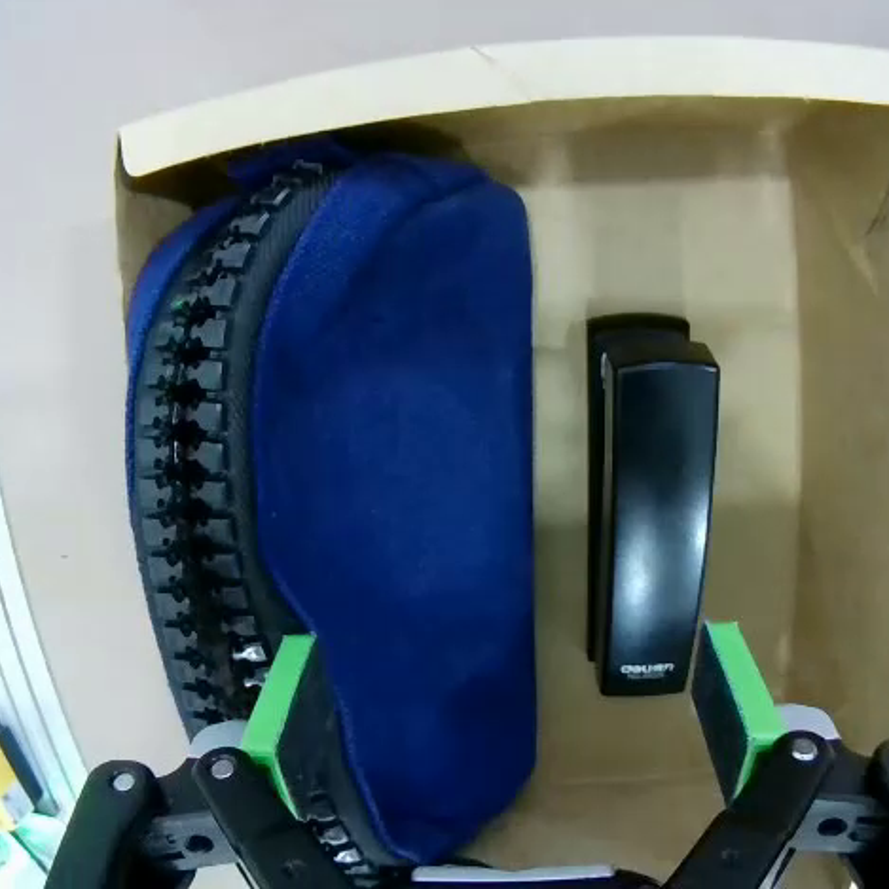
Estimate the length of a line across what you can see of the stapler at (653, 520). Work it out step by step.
Physical size ~ 12.3 cm
Opposite edges: (653, 315), (653, 694)
Size in pixels = 694 - 315 = 379 px
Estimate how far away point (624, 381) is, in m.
0.170
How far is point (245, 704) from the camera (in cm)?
13.5
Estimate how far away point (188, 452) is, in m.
0.127
